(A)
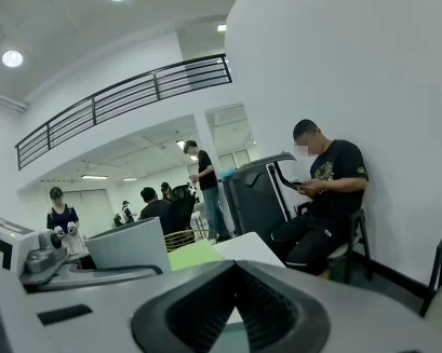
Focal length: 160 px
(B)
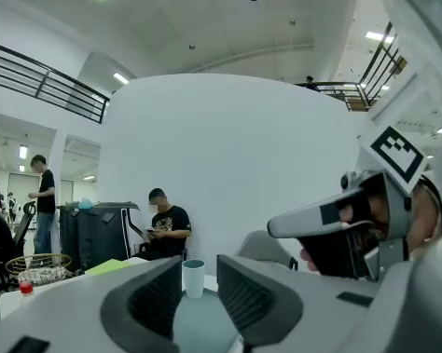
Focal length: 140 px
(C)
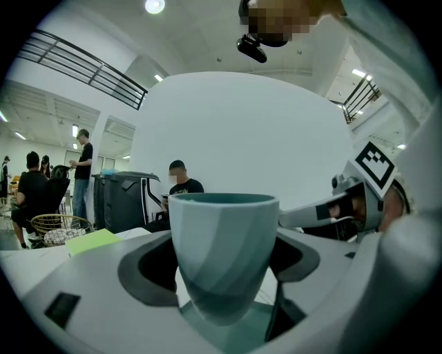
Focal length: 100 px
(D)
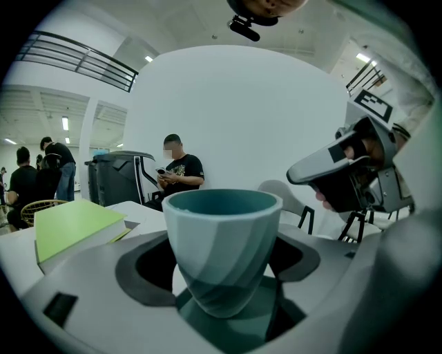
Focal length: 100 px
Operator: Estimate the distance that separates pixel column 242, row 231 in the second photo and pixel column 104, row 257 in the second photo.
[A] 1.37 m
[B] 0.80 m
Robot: A
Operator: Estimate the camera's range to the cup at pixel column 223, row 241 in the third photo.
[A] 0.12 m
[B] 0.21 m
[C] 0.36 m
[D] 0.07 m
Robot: D
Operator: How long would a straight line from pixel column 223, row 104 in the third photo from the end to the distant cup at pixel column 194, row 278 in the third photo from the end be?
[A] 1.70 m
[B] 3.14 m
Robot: A
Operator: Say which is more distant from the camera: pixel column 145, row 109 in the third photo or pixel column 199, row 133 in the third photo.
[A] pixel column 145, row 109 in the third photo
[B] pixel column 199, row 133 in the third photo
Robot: A
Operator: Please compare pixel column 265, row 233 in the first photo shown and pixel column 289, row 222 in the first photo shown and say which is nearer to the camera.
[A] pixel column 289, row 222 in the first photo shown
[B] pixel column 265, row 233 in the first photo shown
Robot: A
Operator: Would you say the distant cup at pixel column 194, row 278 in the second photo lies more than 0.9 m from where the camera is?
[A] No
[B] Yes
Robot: A
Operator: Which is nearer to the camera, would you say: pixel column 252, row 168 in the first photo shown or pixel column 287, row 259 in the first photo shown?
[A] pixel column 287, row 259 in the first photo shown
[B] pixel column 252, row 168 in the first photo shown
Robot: A
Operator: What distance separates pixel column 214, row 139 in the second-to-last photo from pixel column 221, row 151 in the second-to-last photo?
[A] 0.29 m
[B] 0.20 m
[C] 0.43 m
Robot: B
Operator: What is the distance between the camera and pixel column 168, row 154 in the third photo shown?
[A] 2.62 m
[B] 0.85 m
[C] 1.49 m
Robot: C
